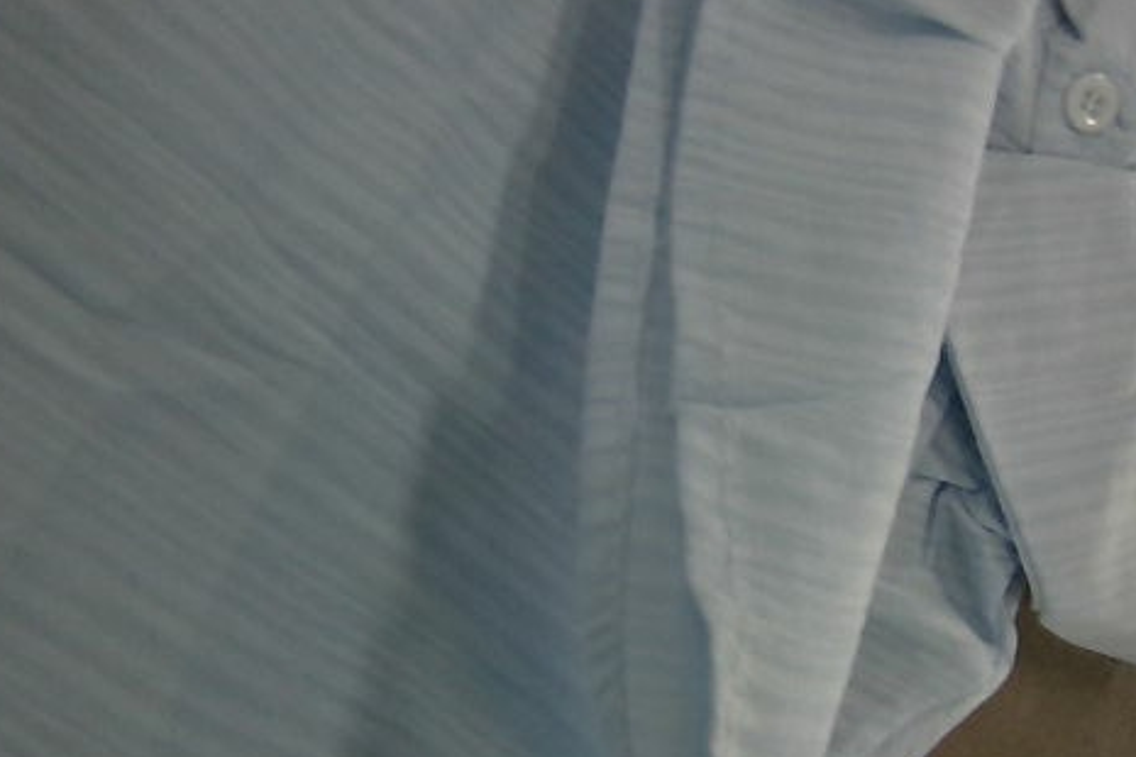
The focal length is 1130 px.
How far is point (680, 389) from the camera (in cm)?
17.8
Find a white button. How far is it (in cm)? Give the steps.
Location: (1093, 91)
Edge pixels: (1093, 72), (1093, 133)
Size in pixels = 133 - 72 = 61 px
Actual size ≈ 1.3 cm
Depth = focal length * actual size / size in pixels = 1130 * 1.3 / 61 = 24.1 cm
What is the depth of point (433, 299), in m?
0.18
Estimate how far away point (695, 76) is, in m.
0.19
